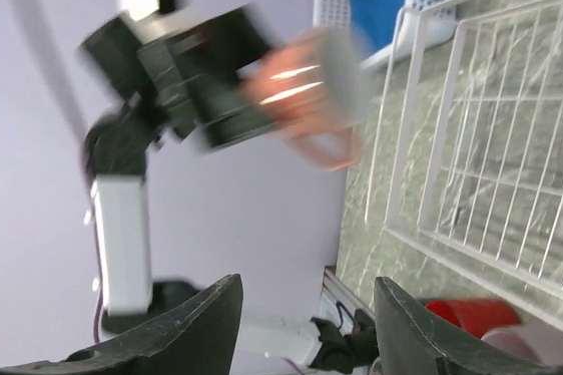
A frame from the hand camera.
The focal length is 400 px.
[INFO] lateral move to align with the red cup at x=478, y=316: 178 mm to the right.
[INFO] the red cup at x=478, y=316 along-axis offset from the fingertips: 126 mm.
